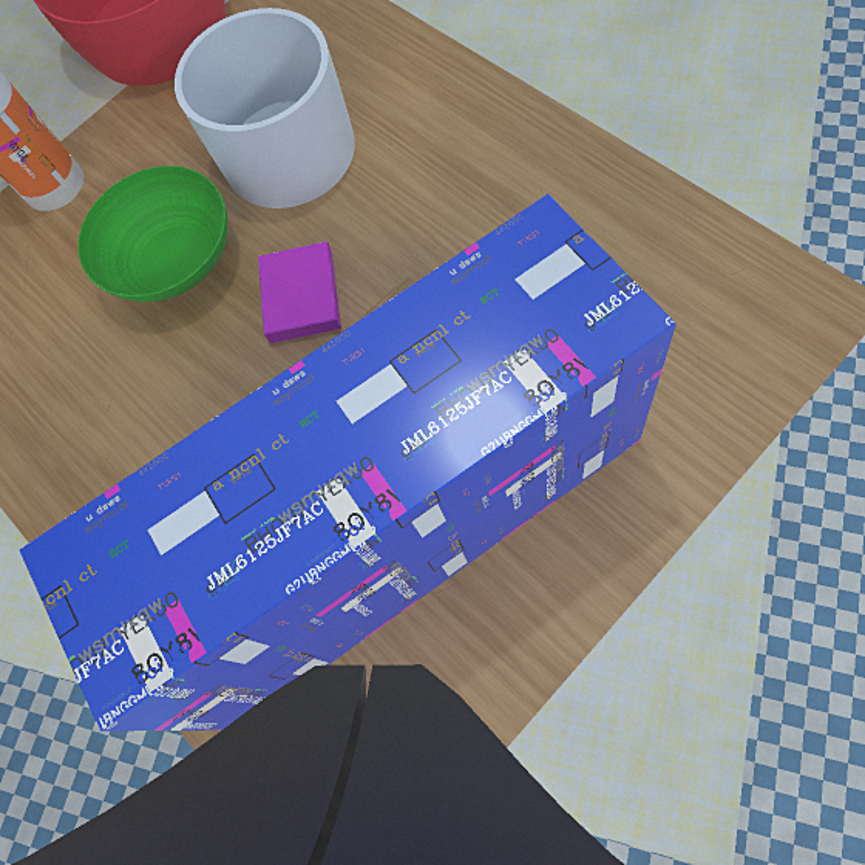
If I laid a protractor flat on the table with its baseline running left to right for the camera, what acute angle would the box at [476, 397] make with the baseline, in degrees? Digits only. 34
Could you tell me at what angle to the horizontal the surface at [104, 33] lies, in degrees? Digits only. 88
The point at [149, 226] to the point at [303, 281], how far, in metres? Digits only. 0.126
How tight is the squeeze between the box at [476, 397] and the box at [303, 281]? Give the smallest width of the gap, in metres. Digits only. 0.083
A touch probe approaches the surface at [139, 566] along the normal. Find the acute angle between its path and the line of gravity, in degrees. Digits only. 0
